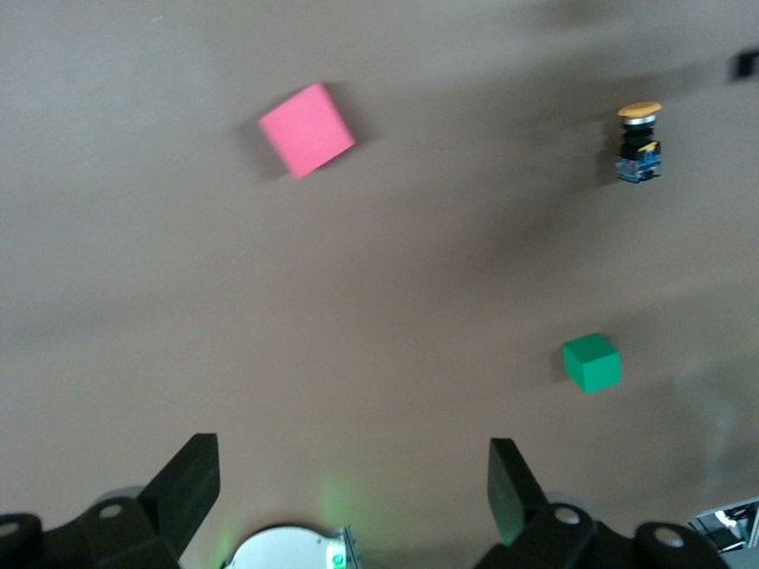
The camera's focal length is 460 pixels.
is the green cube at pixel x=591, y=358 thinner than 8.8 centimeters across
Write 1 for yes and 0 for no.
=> 1
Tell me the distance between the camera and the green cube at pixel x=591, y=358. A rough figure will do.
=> ~57 centimeters
